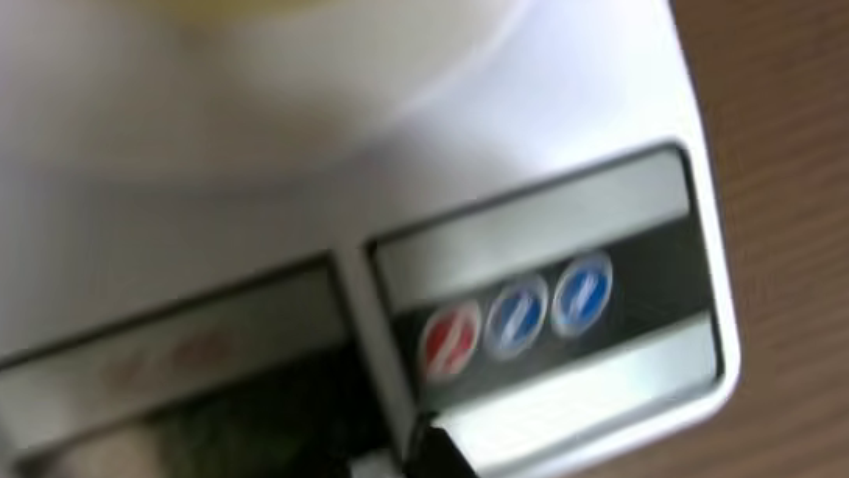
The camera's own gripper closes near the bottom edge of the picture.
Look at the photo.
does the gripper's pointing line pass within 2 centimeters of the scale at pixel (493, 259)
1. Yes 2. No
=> 2.
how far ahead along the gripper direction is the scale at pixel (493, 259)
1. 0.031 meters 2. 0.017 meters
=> 2.
